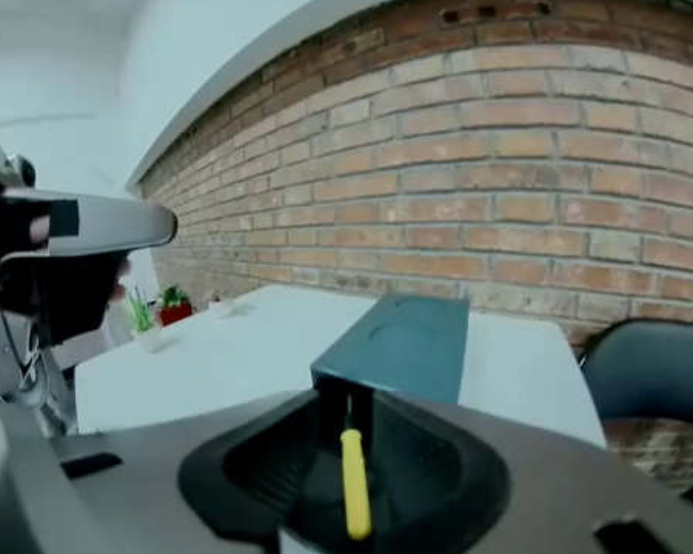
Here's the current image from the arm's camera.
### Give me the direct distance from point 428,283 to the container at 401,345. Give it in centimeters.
A string stretched from point 428,283 to the container at 401,345 would measure 26.9 cm.

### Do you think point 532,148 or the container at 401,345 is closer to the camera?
Of point 532,148 and the container at 401,345, the camera is closer to the container at 401,345.

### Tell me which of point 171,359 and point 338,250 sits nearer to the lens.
Of point 171,359 and point 338,250, the lower depth value goes to point 171,359.

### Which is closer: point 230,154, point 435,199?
From the camera's viewpoint, the closer of point 230,154 and point 435,199 is point 435,199.

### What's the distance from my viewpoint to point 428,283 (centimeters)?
The camera sees point 428,283 at a depth of 48.8 cm.

